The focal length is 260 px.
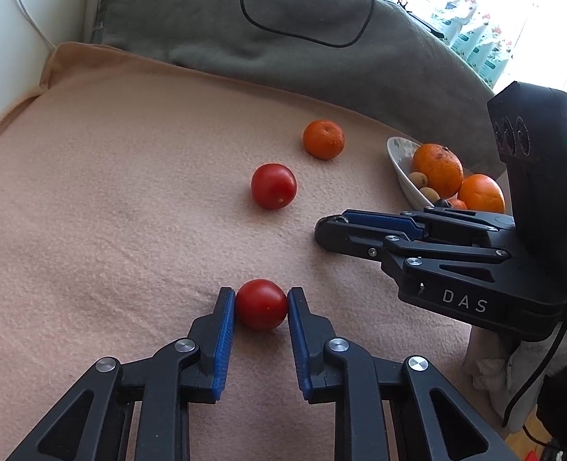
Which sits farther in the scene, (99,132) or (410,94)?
(410,94)

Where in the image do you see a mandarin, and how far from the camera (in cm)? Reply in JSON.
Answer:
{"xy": [324, 139], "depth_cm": 23.4}

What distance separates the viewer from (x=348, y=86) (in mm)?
302

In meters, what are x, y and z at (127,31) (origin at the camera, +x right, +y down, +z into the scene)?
(-0.188, -0.249, 0.214)

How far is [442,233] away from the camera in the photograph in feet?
0.490

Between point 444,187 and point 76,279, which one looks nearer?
point 76,279

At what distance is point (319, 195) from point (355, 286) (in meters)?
0.083

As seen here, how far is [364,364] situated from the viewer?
7.0cm

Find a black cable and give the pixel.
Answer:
(308, 38)

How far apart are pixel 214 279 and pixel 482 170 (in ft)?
2.007

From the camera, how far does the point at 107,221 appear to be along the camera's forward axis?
0.405ft

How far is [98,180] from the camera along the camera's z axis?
0.137 m

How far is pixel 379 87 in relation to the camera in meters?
0.308

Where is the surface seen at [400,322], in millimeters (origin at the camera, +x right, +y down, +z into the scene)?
(77, 59, 153)

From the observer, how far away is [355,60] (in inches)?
10.72

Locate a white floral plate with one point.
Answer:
(402, 165)

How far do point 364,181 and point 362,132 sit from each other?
11.3 centimetres

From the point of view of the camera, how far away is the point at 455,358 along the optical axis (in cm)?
14.7

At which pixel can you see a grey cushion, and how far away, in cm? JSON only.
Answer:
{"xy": [267, 19], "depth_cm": 23.2}

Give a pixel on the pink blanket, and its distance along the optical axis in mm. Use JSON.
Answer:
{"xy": [95, 221], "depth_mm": 120}

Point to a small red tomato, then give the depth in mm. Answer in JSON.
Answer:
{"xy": [261, 305], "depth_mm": 110}

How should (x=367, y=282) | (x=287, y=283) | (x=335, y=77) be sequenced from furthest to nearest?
(x=335, y=77)
(x=367, y=282)
(x=287, y=283)

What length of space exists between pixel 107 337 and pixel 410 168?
34.2 centimetres
